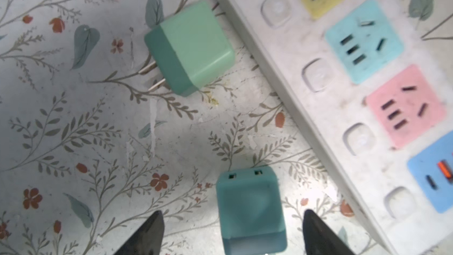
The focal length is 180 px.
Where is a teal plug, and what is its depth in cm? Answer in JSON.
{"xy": [252, 226], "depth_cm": 10.5}
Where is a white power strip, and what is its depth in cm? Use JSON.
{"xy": [408, 216], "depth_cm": 10.5}
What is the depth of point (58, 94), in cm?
14.1
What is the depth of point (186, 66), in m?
0.11
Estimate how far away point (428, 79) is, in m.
0.10
